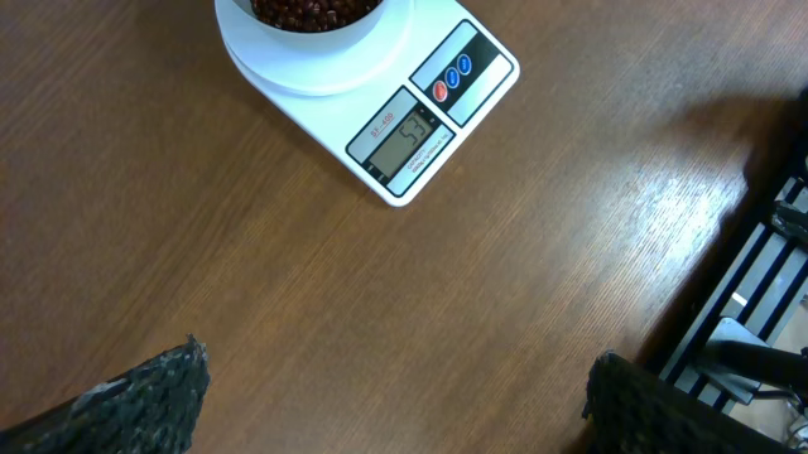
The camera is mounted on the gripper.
The alignment correction needed for the scale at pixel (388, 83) in the gripper's own frame is 1 cm left and 3 cm up.
Along where the gripper points, the separation between its tips and the scale is 25 cm.
